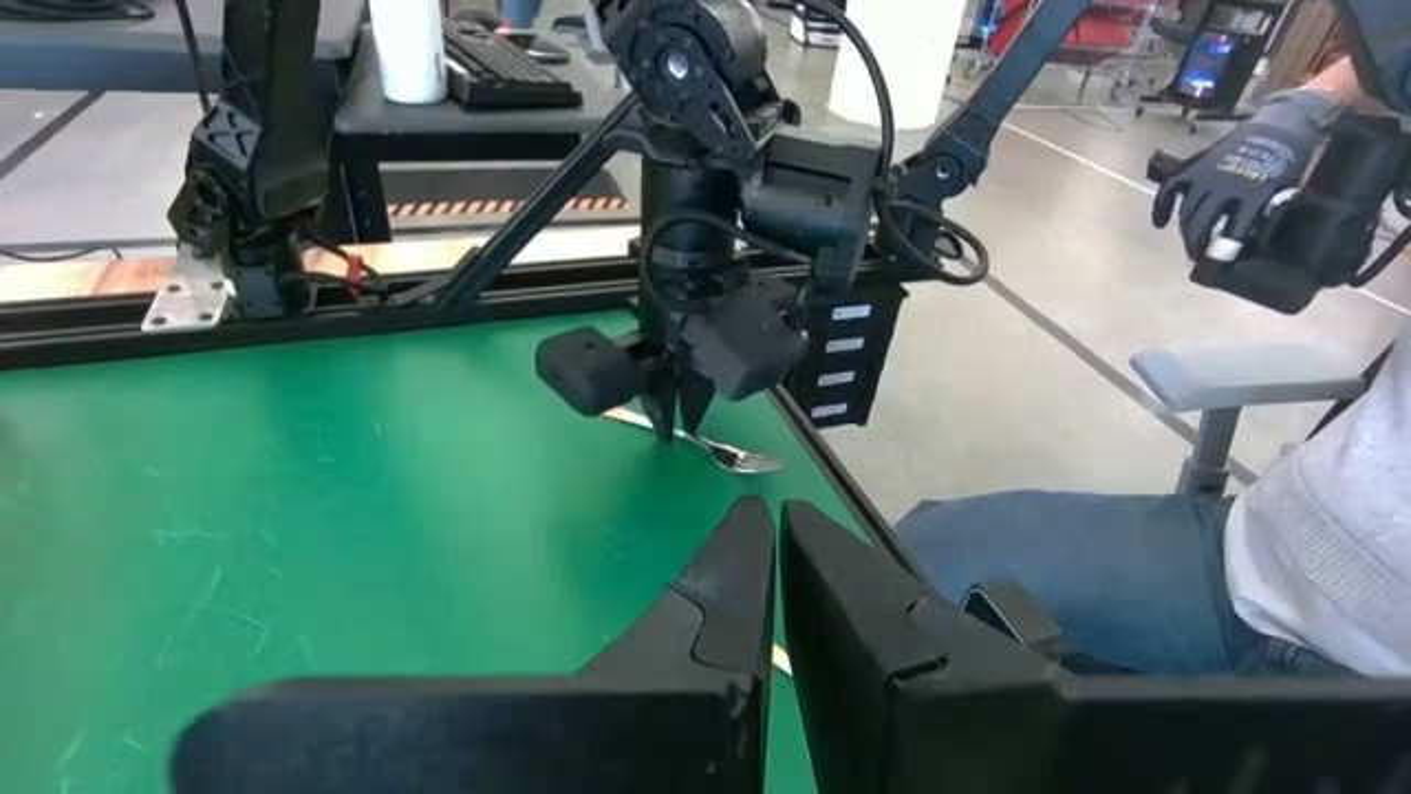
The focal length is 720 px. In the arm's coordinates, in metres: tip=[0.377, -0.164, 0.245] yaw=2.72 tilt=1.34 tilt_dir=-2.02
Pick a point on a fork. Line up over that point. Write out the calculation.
Fork: at (733, 459)
Going straight down, the gripper lands: below the image
Error right in the image: about 0.027 m
Error up in the image: about 0.314 m
Image right, in the arm's axes = (cos(yaw), sin(yaw)) = (cos(2.72), sin(2.72)) = (-0.912, 0.409)
Image up, in the arm's axes = (-sin(yaw), cos(yaw)) = (-0.409, -0.912)
Move = error right * image right + error up * image up = 0.027 * (-0.912, 0.409) + 0.314 * (-0.409, -0.912) = (-0.153, -0.275) m
Target = tip + move = (0.377, -0.164) + (-0.153, -0.275) = (0.224, -0.439) m
Length of the move = sqrt((-0.153)^2 + (-0.275)^2) = 0.315 m
Already lined up (within 0.02 m)? 0.315 >= 0.02, so no
